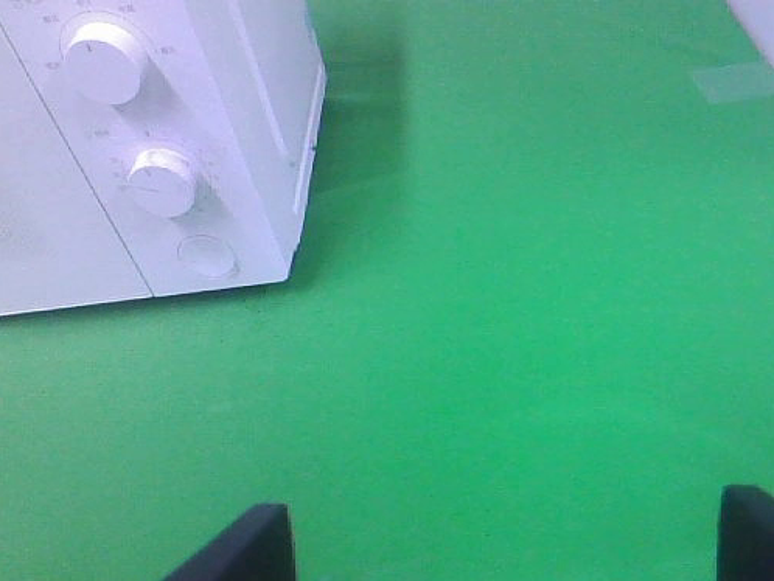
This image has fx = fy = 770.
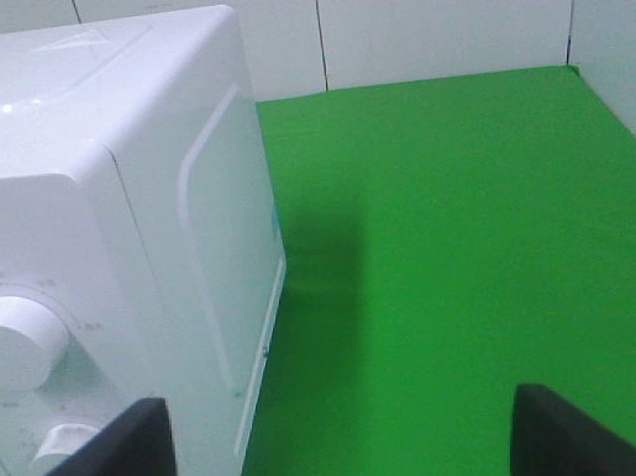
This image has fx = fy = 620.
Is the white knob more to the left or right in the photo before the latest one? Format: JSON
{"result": "left"}
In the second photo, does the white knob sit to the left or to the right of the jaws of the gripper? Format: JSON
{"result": "left"}
